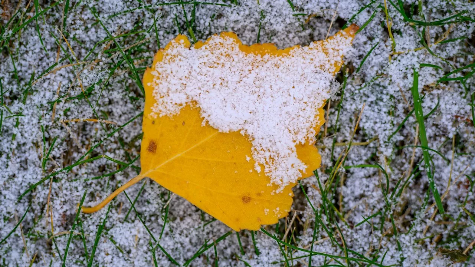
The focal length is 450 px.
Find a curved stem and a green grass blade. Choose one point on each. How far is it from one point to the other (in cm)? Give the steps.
Curved stem: pixel (113, 194), depth ≈ 10.1 cm
Green grass blade: pixel (423, 140), depth ≈ 10.2 cm
Offset across the image ≈ 7.2 cm
Depth offset = 10.2 − 10.1 = 0.1 cm
Distance = √(offset across the image² + depth offset²) = √(7.2² + 0.1²) = 7.2 cm
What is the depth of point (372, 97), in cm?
10.5
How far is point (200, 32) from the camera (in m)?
0.105
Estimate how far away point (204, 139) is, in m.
0.094
